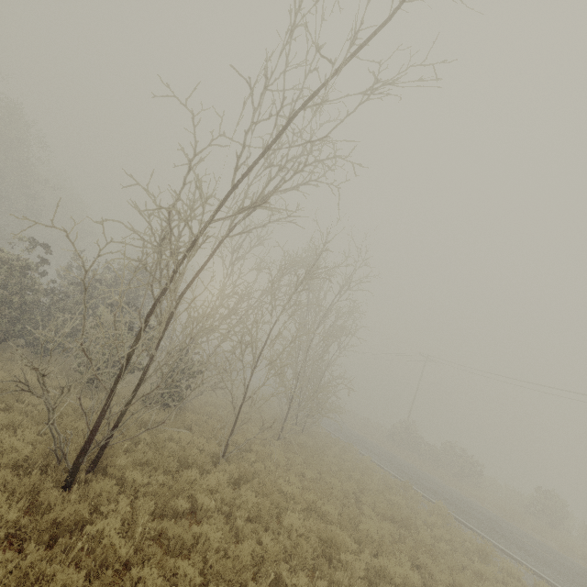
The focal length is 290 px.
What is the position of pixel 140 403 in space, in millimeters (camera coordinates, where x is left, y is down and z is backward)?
(6797, 4878, -13062)

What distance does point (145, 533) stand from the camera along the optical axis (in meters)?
5.89

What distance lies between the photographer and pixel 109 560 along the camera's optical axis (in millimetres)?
4699

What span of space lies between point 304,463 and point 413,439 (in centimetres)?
2492

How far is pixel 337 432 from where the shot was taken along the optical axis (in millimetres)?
27578

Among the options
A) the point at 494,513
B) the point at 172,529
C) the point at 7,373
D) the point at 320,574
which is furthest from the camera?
the point at 494,513

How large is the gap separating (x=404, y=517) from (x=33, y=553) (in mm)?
12726

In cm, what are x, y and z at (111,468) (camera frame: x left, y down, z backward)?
(437, 419, -704)

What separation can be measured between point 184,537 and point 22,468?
400cm

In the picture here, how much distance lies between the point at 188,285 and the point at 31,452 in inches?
205

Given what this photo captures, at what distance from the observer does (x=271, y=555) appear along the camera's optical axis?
19.8 ft

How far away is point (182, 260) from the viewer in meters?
6.35

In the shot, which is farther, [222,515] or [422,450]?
[422,450]

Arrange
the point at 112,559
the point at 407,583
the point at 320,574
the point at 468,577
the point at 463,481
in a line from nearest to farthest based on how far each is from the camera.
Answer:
the point at 112,559 < the point at 320,574 < the point at 407,583 < the point at 468,577 < the point at 463,481

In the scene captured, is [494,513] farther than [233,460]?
Yes

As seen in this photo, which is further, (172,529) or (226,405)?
(226,405)

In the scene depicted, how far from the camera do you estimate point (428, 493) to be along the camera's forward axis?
58.2ft

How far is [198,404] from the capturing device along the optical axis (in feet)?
54.7

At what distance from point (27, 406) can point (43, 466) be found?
11.3ft

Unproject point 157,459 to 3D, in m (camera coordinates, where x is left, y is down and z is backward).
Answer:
(3.82, 4.67, -8.23)

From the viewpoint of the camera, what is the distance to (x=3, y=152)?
86.9 feet
